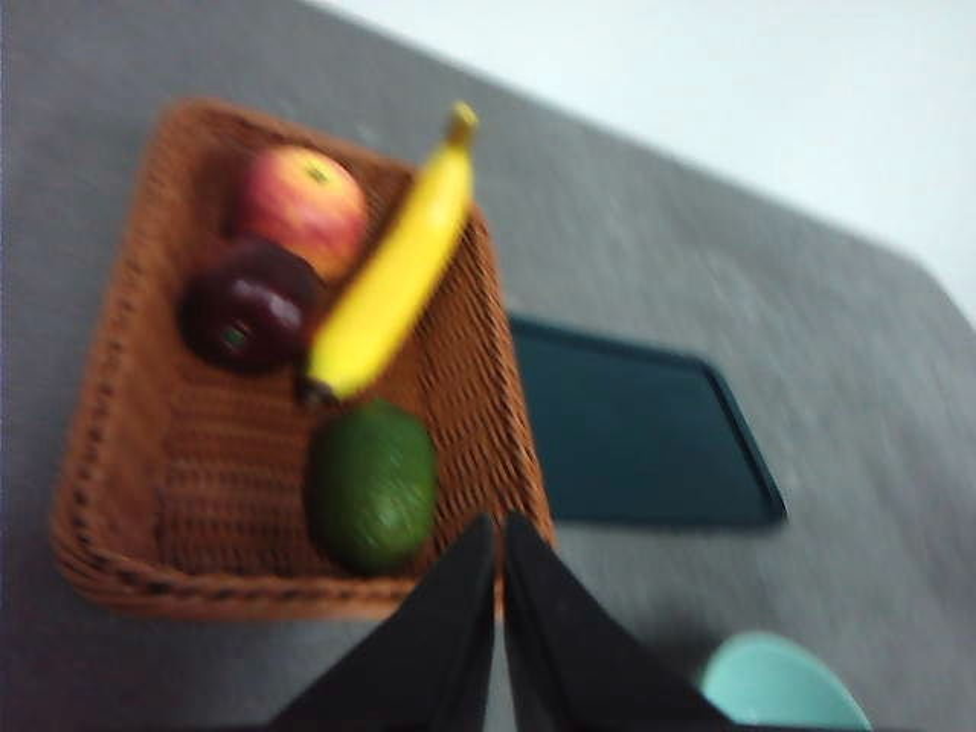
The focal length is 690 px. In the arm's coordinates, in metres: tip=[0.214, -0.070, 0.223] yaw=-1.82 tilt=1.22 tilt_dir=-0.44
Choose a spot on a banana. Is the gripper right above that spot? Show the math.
Banana: pixel (389, 267)
Spot straight below the gripper: below the picture
Gap right in the picture: about -0.002 m
Gap up in the picture: about 0.252 m
Picture right, in the arm's axes = (cos(yaw), sin(yaw)) = (cos(-1.82), sin(-1.82)) = (-0.247, -0.969)
Picture up, in the arm's axes = (-sin(yaw), cos(yaw)) = (0.969, -0.247)
Move = gap right * picture right + gap up * picture up = -0.002 * (-0.247, -0.969) + 0.252 * (0.969, -0.247) = (0.245, -0.060) m
Goal = tip + move = (0.214, -0.070) + (0.245, -0.060) = (0.459, -0.130) m
Length of the move = sqrt(0.245^2 + (-0.060)^2) = 0.252 m
Lined up (within 0.02 m)? 0.252 >= 0.02, so no
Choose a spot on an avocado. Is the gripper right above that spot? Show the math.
Avocado: pixel (369, 485)
Spot straight below the gripper: below the picture
Gap right in the picture: about 0.009 m
Gap up in the picture: about 0.113 m
Picture right, in the arm's axes = (cos(yaw), sin(yaw)) = (cos(-1.82), sin(-1.82)) = (-0.247, -0.969)
Picture up, in the arm's axes = (-sin(yaw), cos(yaw)) = (0.969, -0.247)
Move = gap right * picture right + gap up * picture up = 0.009 * (-0.247, -0.969) + 0.113 * (0.969, -0.247) = (0.107, -0.037) m
Goal = tip + move = (0.214, -0.070) + (0.107, -0.037) = (0.321, -0.107) m
Length of the move = sqrt(0.107^2 + (-0.037)^2) = 0.113 m
Lined up (within 0.02 m)? 0.113 >= 0.02, so no
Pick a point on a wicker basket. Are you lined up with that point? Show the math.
Wicker basket: pixel (107, 520)
Spot straight below the gripper: below the picture
Gap right in the picture: about -0.078 m
Gap up in the picture: about 0.072 m
Picture right, in the arm's axes = (cos(yaw), sin(yaw)) = (cos(-1.82), sin(-1.82)) = (-0.247, -0.969)
Picture up, in the arm's axes = (-sin(yaw), cos(yaw)) = (0.969, -0.247)
Move = gap right * picture right + gap up * picture up = -0.078 * (-0.247, -0.969) + 0.072 * (0.969, -0.247) = (0.089, 0.058) m
Goal = tip + move = (0.214, -0.070) + (0.089, 0.058) = (0.303, -0.012) m
Length of the move = sqrt(0.089^2 + 0.058^2) = 0.106 m
Lined up (within 0.02 m)? 0.106 >= 0.02, so no
